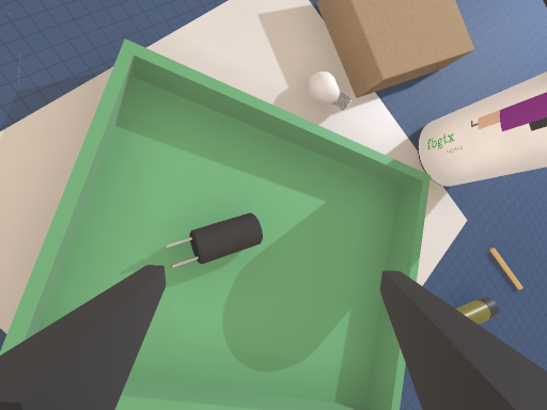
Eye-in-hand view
What's the as-the-crow-flies distance from the tray located at (252,302) to the spot at pixel (168,129)?
Options: 28 cm | 13 cm | 58 cm | 120 cm
13 cm
Verify: the can located at (488,137) has smaller depth from the camera than the charger located at (222,238).
Options: No | Yes
No
farther from camera: the box located at (394,38) or the spot at pixel (532,338)?
Options: the box located at (394,38) | the spot at pixel (532,338)
the spot at pixel (532,338)
Please report the distance between the lens and the bulb located at (327,90).
Options: 50 cm | 26 cm
26 cm
Tell me the distance from the camera to the spot at pixel (175,158).
Options: 23 cm | 12 cm | 82 cm | 43 cm
23 cm
is the spot at pixel (168,129) more distant from the lens than the spot at pixel (368,46)
Options: Yes | No
No
